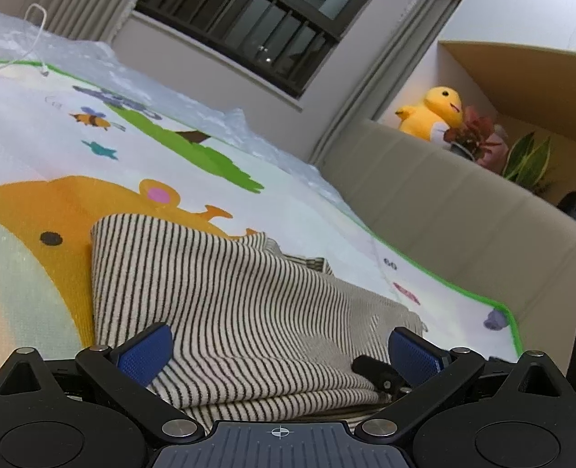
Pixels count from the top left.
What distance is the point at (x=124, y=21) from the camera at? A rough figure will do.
Approx. 157 cm.

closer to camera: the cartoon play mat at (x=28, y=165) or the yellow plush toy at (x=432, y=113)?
The cartoon play mat.

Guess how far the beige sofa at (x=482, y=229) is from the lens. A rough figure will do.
Approx. 67 cm.

